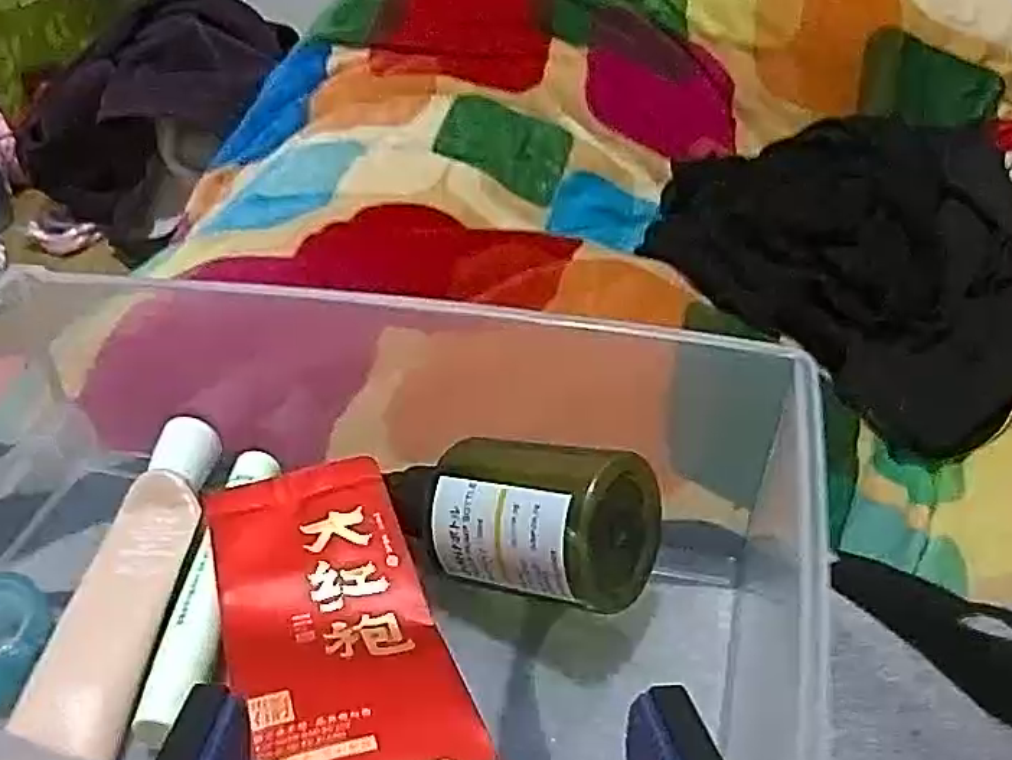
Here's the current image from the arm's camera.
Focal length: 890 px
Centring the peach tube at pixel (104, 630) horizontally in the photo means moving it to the right.
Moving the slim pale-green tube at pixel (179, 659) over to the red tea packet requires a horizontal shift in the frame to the right.
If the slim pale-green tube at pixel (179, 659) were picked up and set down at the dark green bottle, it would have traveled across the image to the right.
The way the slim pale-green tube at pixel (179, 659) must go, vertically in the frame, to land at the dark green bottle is up.
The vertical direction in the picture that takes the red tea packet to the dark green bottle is up.
